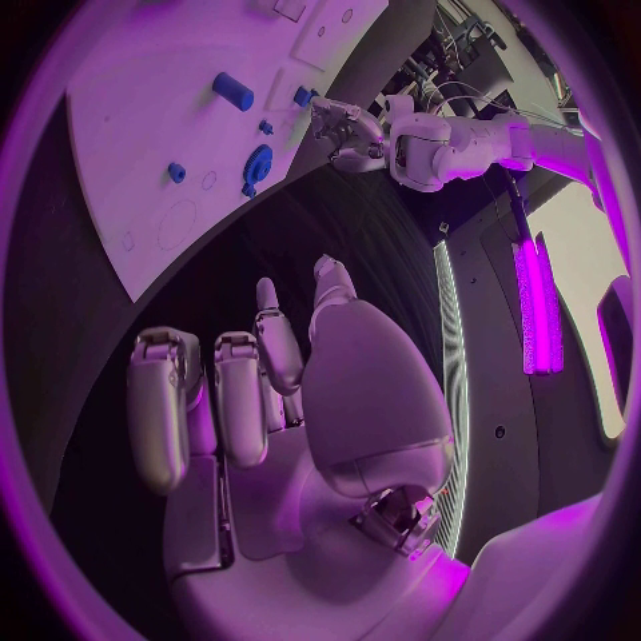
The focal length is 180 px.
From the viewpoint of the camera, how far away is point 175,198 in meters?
0.15

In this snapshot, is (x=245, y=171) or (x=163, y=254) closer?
(x=163, y=254)

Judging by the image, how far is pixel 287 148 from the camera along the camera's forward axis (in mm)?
301

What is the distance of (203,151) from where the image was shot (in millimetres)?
139

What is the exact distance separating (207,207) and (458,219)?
375.8cm

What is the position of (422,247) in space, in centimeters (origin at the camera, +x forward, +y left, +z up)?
(233.2, -160.2, 86.9)

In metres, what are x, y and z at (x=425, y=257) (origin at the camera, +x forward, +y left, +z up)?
(2.303, -1.618, 0.746)

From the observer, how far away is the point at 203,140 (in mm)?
129

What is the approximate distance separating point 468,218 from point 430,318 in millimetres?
2137

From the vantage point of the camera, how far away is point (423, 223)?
262.2 cm

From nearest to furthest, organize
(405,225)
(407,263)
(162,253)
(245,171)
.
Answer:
(162,253) → (245,171) → (407,263) → (405,225)

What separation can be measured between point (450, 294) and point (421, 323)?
131.5 centimetres

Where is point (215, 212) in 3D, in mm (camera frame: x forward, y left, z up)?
(242, 161, 137)

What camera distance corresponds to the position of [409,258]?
5.715 ft

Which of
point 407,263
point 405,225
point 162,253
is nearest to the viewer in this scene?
point 162,253

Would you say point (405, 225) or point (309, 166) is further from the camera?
point (405, 225)

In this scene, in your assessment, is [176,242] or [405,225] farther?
[405,225]

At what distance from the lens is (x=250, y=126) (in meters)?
0.17

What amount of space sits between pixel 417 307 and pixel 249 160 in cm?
172.8

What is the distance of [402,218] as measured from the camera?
201.9 centimetres

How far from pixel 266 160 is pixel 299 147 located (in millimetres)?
164

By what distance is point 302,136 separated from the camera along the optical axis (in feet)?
1.02

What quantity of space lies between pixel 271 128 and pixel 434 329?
2.19 meters
